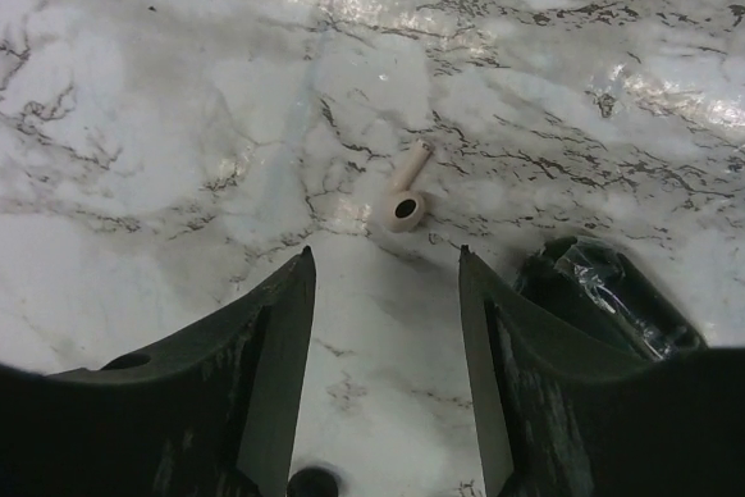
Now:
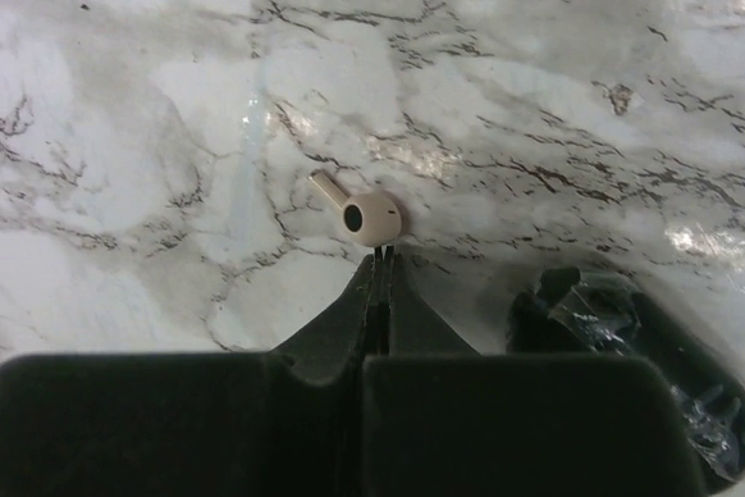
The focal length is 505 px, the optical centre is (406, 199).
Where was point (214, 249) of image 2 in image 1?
[241, 230]
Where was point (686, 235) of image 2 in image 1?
[654, 214]
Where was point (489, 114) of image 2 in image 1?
[504, 114]
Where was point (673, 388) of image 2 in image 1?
[650, 327]
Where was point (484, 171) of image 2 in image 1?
[497, 160]
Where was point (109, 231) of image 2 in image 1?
[133, 214]
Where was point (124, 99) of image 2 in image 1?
[175, 90]
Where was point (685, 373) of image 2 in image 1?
[658, 315]
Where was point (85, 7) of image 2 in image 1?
[152, 8]
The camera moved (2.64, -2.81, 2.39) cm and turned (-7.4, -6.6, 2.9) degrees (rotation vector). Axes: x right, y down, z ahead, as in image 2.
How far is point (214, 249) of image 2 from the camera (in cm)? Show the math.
Match in image 1: (241, 230)
Lens distortion: small
Corrected for the turn = (241, 230) rotated by (7.4, 6.6, -2.9) degrees = (304, 171)
Shift in x = 304 - 214 = 90 px
Pixels from centre = 304 - 406 = -102 px
Depth = (focal length * move right - pixels from centre * move ahead) / shift = (505 * 2.64 - (-102) * 2.39) / 90 = (1333.2 - (-243.78)) / 90 = 1576.98 / 90 = 17.5 cm
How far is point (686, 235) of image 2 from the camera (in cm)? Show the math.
Match in image 1: (654, 214)
Lens distortion: small
Corrected for the turn = (654, 214) rotated by (7.4, 6.6, -2.9) degrees = (732, 132)
Shift in y = 132 - 235 = -103 px
Pixels from centre = 132 - 199 = -67 px
Depth = (focal length * move down - pixels from centre * move ahead) / shift = (505 * (-2.81) - (-67) * 2.39) / (-103) = (-1419.05 - (-160.13)) / (-103) = -1258.92 / (-103) = 12.2 cm
